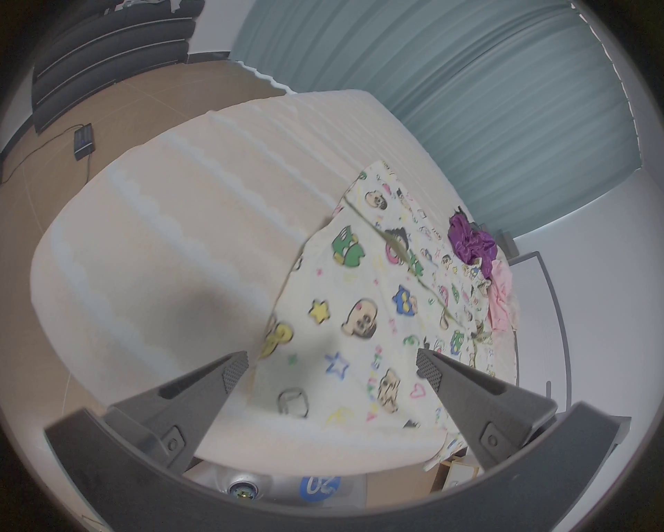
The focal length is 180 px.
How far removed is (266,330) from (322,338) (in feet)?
0.153

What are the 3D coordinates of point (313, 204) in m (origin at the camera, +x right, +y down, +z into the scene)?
(-0.021, -0.072, 0.206)

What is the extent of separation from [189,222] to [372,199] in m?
0.247

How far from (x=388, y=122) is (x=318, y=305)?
91.6 centimetres

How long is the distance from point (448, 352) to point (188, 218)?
40.6 cm

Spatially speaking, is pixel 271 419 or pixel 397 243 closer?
pixel 271 419

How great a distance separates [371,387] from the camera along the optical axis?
150mm

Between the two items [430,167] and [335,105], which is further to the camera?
[430,167]

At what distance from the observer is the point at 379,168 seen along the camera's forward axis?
1.112ft

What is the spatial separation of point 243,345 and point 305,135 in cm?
30.6

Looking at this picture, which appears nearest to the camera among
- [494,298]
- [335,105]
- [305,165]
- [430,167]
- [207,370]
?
[207,370]

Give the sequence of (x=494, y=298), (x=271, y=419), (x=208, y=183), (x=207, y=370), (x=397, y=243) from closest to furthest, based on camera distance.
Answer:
1. (x=207, y=370)
2. (x=271, y=419)
3. (x=208, y=183)
4. (x=397, y=243)
5. (x=494, y=298)

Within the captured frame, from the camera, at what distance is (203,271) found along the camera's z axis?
0.115 meters

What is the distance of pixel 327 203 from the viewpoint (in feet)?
0.723

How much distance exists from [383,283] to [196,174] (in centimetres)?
23.5

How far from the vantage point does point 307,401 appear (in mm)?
117

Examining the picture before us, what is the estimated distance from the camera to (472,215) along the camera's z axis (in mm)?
1455

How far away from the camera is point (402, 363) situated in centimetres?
18.5

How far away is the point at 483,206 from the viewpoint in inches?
52.47

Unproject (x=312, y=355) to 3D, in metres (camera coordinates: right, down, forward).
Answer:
(-0.015, 0.072, 0.134)

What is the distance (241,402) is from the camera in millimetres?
96

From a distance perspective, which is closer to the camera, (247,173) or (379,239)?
(247,173)

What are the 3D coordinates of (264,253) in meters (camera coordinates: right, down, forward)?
(-0.058, -0.011, 0.149)
